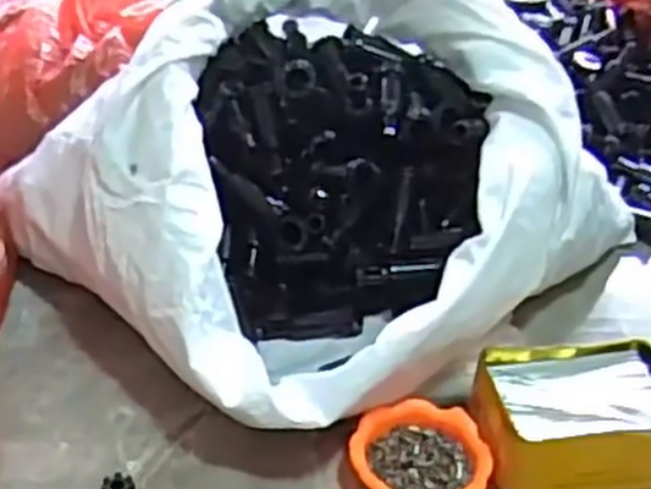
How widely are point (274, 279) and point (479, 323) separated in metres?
0.151

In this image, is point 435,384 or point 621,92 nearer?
point 435,384

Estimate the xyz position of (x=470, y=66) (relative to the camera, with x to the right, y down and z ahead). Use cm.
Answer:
(10.1, -12.3, 66.7)

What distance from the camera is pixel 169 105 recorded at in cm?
58.0

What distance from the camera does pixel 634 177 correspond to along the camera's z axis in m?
0.825

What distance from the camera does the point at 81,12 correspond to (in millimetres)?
839

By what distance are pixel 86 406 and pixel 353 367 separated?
0.582 feet

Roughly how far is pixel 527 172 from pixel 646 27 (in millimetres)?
488

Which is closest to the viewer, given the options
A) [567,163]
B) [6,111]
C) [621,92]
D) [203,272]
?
[203,272]

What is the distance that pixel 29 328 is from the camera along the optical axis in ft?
2.083

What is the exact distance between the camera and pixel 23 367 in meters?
0.599

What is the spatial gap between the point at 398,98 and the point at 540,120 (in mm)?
97

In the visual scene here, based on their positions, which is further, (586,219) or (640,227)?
(640,227)

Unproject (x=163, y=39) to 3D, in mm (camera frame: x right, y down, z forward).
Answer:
(-106, -132, 612)

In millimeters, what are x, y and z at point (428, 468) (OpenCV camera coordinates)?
(60, 130, 543)

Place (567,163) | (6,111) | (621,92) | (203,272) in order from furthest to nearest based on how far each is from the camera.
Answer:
(621,92) > (6,111) > (567,163) > (203,272)

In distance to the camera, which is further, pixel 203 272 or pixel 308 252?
pixel 308 252

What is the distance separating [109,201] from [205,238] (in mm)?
68

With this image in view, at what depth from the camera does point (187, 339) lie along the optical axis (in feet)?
1.715

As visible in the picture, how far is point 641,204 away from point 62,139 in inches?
18.60

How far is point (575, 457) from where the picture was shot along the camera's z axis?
0.522 metres

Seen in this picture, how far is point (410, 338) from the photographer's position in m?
0.515

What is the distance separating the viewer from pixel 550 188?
0.585m
